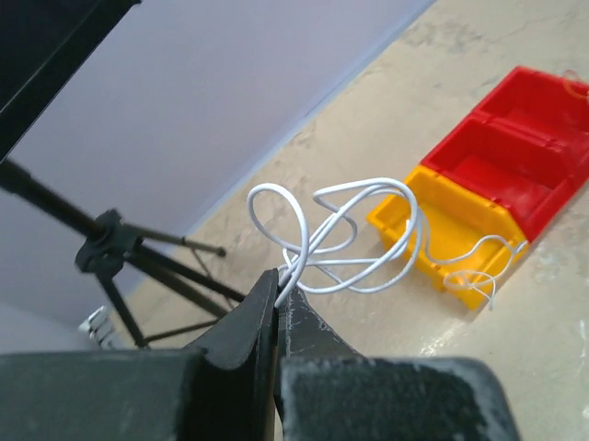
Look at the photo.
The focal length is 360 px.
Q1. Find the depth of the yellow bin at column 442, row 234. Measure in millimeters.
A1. Around 543 mm.

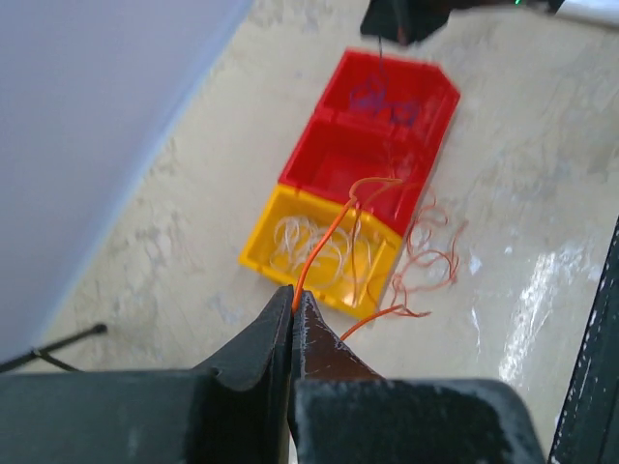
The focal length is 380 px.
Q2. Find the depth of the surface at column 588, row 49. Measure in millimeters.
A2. Around 565 mm.

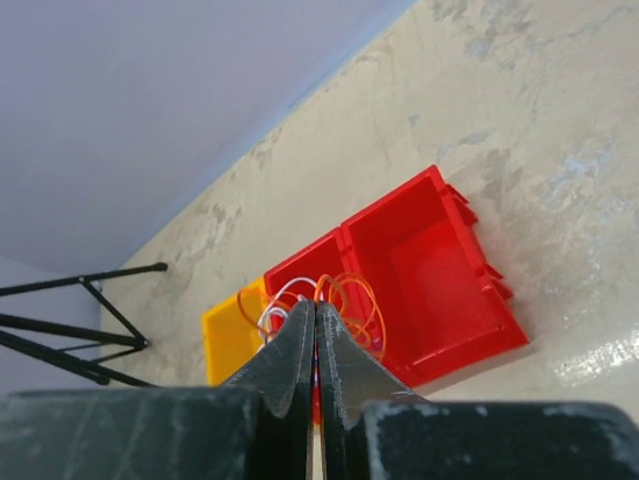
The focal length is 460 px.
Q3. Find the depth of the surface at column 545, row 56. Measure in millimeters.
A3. Around 494 mm.

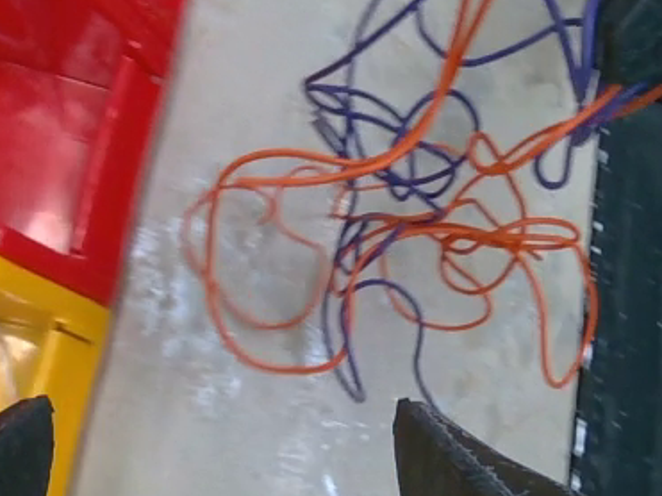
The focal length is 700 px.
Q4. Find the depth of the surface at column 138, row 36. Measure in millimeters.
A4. Around 296 mm.

